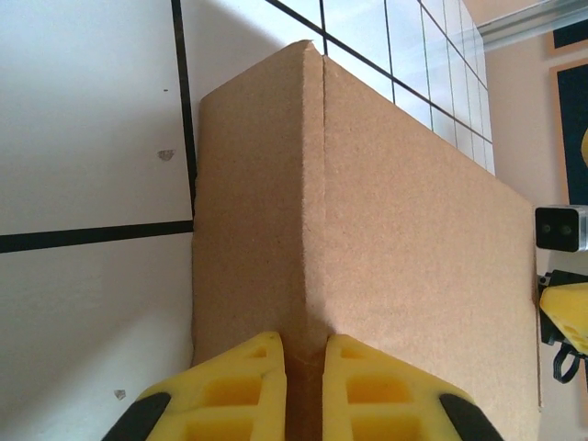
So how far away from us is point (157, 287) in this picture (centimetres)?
11.1 centimetres
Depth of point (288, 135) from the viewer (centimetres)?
9.6 centimetres
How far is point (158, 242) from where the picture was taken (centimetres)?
11.2 centimetres
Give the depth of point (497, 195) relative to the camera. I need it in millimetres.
228 millimetres
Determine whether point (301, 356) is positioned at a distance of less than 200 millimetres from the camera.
yes
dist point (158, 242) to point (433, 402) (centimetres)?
8.6 centimetres
